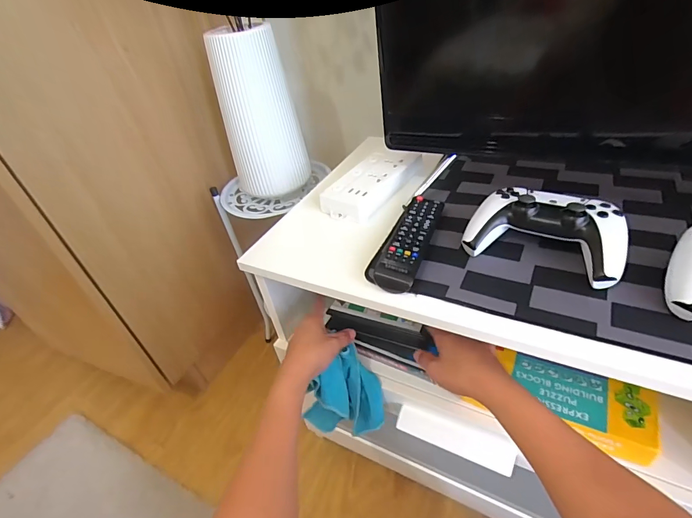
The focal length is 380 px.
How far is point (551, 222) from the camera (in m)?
0.388
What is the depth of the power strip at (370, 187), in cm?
57.3
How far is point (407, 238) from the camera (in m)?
0.445
